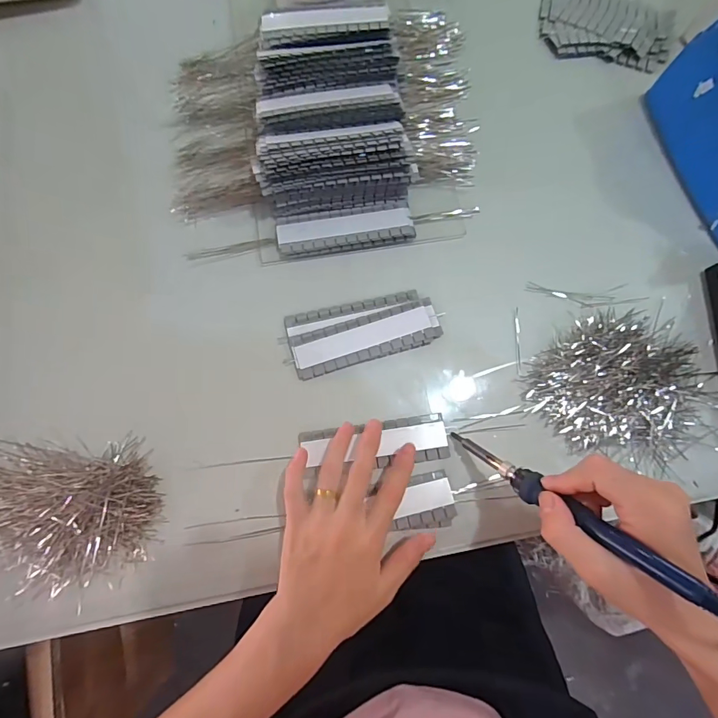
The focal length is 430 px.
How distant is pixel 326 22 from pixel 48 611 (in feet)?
1.898

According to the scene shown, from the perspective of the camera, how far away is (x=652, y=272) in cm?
42.1

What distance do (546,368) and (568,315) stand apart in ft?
0.196

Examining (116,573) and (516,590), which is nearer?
(116,573)

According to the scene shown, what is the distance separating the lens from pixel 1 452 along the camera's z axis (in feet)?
1.207

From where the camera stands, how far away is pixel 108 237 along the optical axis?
0.493 m

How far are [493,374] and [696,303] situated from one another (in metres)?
0.211

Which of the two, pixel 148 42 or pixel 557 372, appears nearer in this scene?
pixel 557 372

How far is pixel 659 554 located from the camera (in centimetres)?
24.9

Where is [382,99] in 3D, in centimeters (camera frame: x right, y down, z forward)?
(2.2, -24.4, 40.4)

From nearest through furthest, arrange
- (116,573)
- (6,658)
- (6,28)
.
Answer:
(116,573) → (6,28) → (6,658)

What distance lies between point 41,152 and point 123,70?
0.144m

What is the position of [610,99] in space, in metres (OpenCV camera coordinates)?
(0.271, -0.281, 0.465)

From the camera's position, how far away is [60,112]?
516mm

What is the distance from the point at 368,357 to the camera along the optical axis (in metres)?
0.392

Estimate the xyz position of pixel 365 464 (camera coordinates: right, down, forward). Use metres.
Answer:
(0.005, 0.082, 0.334)

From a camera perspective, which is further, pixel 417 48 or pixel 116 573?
pixel 417 48

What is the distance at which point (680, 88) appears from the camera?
418 millimetres

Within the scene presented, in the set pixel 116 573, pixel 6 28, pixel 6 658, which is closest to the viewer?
pixel 116 573

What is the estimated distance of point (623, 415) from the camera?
37.9cm

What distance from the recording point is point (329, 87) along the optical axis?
0.423 metres

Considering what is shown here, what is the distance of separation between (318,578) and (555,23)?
61.5 centimetres

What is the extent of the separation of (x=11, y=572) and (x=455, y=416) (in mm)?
385
